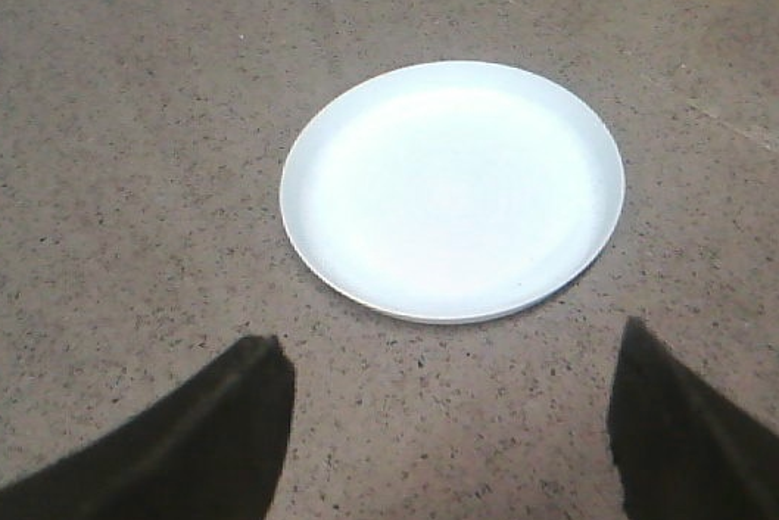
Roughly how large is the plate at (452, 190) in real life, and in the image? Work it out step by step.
Real size: about 18.1 cm
Edge pixels: (280, 192), (623, 192)
Size in pixels = 623 - 280 = 343 px
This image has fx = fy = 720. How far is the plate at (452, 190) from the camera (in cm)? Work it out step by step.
Depth = focal length * real size / size in pixels = 720 * 18.1 / 343 = 38.0 cm
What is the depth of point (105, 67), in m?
0.49
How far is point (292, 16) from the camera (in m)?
0.52
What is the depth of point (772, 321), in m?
0.34
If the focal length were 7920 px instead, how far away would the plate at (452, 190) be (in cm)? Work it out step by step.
Depth = focal length * real size / size in pixels = 7920 * 18.1 / 343 = 417.9 cm
